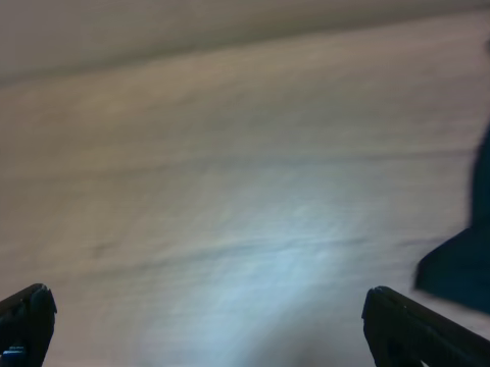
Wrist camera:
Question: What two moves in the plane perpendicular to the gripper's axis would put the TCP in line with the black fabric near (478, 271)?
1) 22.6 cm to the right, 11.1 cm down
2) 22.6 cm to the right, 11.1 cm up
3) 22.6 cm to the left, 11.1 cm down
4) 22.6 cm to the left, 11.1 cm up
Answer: 1)

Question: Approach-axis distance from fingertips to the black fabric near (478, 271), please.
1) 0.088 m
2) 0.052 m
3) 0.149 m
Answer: 3)

